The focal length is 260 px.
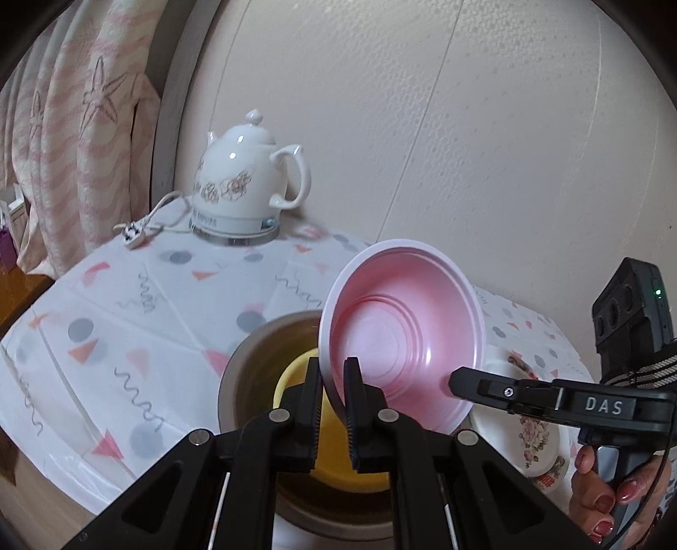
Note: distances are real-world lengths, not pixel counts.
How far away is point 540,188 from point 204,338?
0.655 metres

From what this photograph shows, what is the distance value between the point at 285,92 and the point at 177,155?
26.9 cm

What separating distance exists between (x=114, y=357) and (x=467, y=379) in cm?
26.9

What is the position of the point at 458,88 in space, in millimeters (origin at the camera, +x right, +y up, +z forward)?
(232, 377, 318)

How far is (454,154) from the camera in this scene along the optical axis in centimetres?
39.7

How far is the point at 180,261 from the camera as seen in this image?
0.949ft

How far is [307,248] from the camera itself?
0.406 meters

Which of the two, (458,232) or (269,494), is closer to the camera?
(269,494)

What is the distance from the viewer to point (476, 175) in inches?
16.18

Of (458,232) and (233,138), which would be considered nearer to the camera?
(233,138)

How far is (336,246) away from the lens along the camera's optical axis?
45.0 centimetres

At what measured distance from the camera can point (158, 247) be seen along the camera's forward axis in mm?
297

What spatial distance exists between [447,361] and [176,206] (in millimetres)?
488

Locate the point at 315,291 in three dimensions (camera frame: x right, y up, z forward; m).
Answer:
(-0.020, 0.003, 0.325)

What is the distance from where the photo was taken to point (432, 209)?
1.525 feet

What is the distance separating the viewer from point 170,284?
25.3cm

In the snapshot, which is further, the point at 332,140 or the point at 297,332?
the point at 332,140

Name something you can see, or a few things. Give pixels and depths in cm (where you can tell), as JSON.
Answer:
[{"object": "white floral kettle", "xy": [245, 186], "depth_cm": 31.1}, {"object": "yellow bowl", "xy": [296, 381]}, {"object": "curtain", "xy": [63, 127]}, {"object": "patterned tablecloth", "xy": [148, 305], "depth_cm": 21.8}, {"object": "steel bowl", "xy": [249, 360], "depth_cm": 15.9}]
